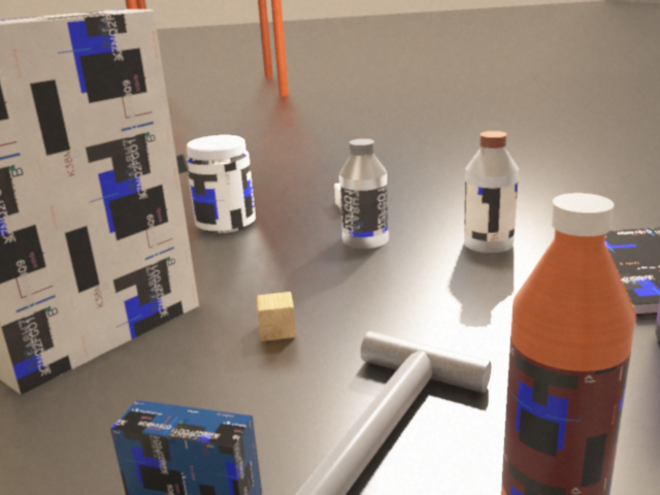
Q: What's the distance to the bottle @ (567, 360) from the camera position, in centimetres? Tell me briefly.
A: About 33.9 cm.
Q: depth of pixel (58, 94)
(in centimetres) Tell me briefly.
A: 53.2 cm.
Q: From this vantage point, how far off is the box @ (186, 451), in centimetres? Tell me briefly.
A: Close to 40.0 cm.
